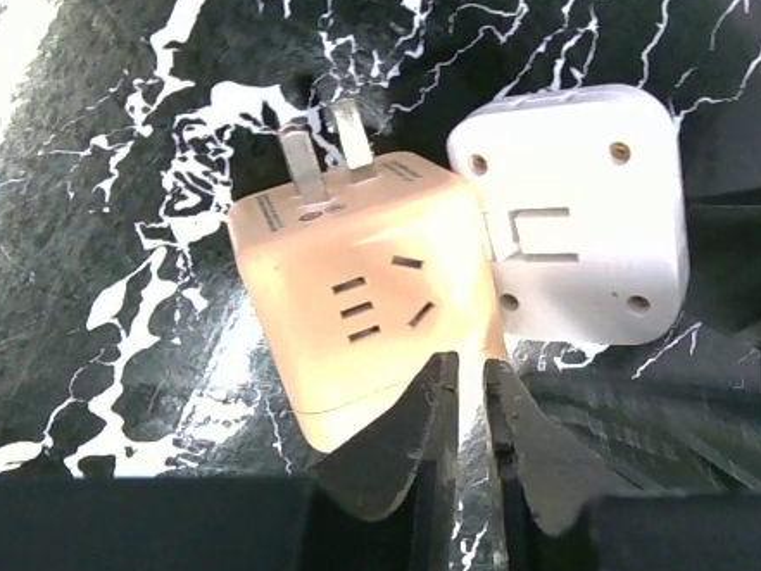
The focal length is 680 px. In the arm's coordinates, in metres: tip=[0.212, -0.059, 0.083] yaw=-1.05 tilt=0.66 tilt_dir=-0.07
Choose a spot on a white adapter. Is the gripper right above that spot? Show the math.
White adapter: pixel (572, 171)
Spot straight below the gripper: (444, 347)
Offset right in the image ≈ 0.029 m
Offset up in the image ≈ 0.042 m
Image right, in the arm's axes = (cos(yaw), sin(yaw)) = (cos(-1.05), sin(-1.05)) = (0.498, -0.867)
Image up, in the arm's axes = (-sin(yaw), cos(yaw)) = (0.867, 0.498)
Move = offset right * image right + offset up * image up = 0.029 * (0.498, -0.867) + 0.042 * (0.867, 0.498) = (0.051, -0.004) m
Target = tip + move = (0.212, -0.059) + (0.051, -0.004) = (0.263, -0.063) m
Length of the move = sqrt(0.051^2 + (-0.004)^2) = 0.051 m
Lined up (within 0.02 m)? 0.051 >= 0.02, so no
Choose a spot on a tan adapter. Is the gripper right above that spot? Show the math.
Tan adapter: pixel (361, 257)
Spot straight below the gripper: (444, 347)
Offset right in the image ≈ -0.020 m
Offset up in the image ≈ 0.024 m
Image right, in the arm's axes = (cos(yaw), sin(yaw)) = (cos(-1.05), sin(-1.05)) = (0.498, -0.867)
Image up, in the arm's axes = (-sin(yaw), cos(yaw)) = (0.867, 0.498)
Move = offset right * image right + offset up * image up = -0.020 * (0.498, -0.867) + 0.024 * (0.867, 0.498) = (0.011, 0.029) m
Target = tip + move = (0.212, -0.059) + (0.011, 0.029) = (0.223, -0.030) m
Length of the move = sqrt(0.011^2 + 0.029^2) = 0.031 m
Lined up (within 0.02 m)? 0.031 >= 0.02, so no
